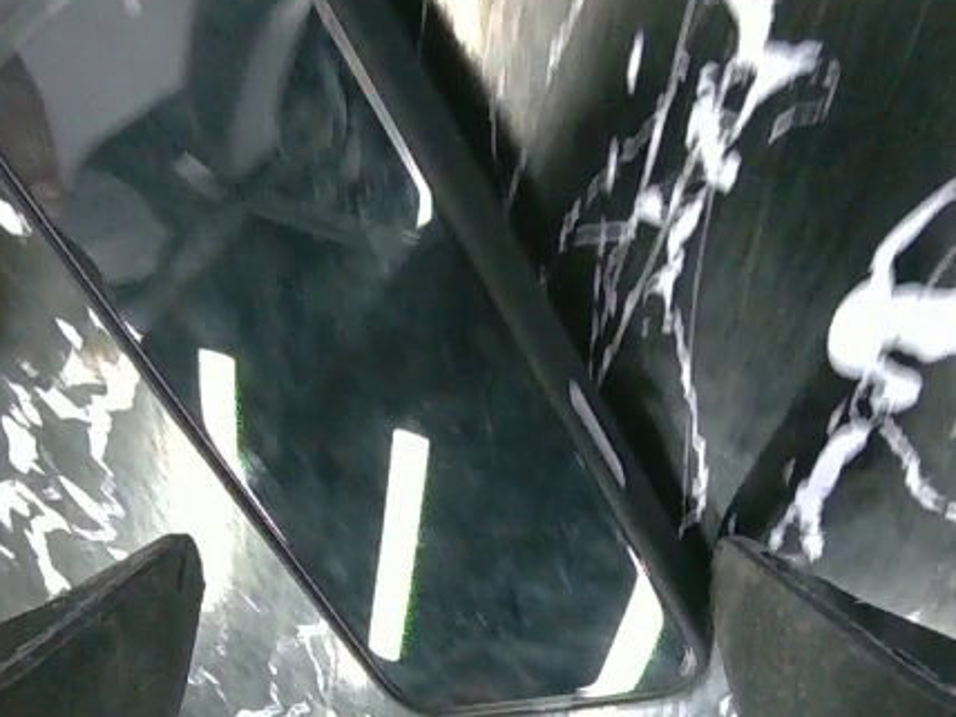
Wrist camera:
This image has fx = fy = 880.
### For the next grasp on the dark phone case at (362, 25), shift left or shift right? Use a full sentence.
The dark phone case at (362, 25) is positioned to the gripper's left.

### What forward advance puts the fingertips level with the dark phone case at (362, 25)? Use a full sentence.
In the gripper's forward direction, the gap from the tips to the dark phone case at (362, 25) measures 0.032 metres.

